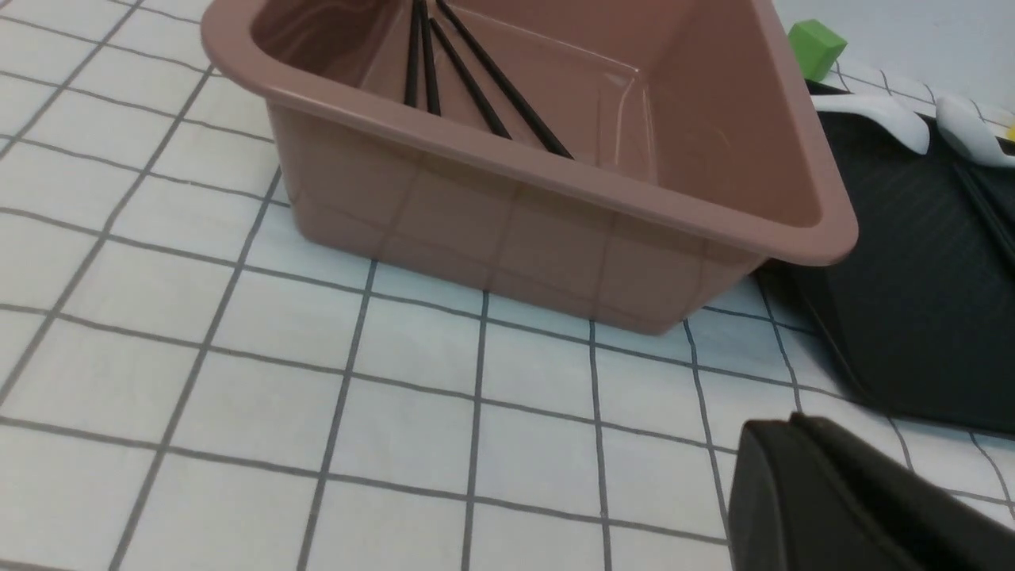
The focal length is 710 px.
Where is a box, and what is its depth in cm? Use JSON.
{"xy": [508, 215], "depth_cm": 25.0}
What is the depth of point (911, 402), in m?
0.320
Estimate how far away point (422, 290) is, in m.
0.290
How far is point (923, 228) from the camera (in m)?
0.445
